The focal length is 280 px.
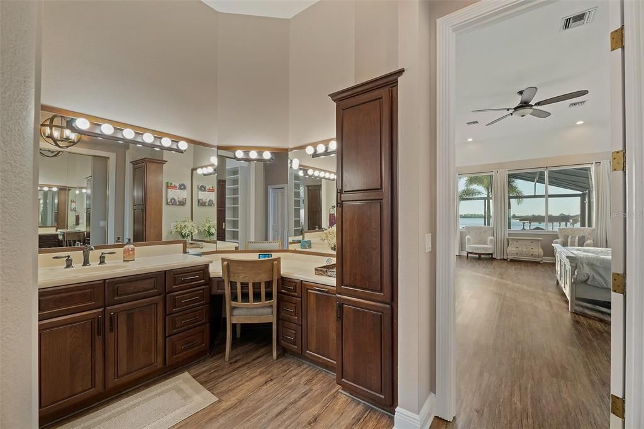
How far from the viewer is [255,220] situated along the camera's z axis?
11.4 feet

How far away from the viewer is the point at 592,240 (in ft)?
21.7

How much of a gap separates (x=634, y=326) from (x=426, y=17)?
2.06 m

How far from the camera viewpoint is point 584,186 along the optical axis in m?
7.11

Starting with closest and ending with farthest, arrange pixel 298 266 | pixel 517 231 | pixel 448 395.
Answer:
pixel 448 395 < pixel 298 266 < pixel 517 231

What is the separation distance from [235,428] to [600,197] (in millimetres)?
8898

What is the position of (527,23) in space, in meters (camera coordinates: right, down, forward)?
(2.28, -2.12, 3.12)

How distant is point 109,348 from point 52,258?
36.4 inches

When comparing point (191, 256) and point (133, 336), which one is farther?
point (191, 256)

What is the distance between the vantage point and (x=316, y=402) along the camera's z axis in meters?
2.07

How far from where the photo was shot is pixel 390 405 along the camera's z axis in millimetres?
1891

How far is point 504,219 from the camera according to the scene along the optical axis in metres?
8.11

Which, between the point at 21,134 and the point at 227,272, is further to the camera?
the point at 227,272

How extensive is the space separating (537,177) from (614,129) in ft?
25.8

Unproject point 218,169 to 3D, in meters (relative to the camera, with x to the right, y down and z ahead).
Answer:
(-1.23, -0.54, 3.35)

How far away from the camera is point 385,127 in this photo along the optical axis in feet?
6.26

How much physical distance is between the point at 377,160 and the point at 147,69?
2.53m

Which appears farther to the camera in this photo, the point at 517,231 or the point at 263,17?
the point at 517,231

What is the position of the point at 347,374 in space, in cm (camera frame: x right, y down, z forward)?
(19, 120, 210)

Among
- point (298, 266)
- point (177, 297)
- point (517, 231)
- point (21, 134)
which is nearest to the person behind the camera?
point (21, 134)

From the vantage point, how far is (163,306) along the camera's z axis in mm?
2367

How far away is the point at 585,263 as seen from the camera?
3.58 meters

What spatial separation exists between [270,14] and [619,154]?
139 inches
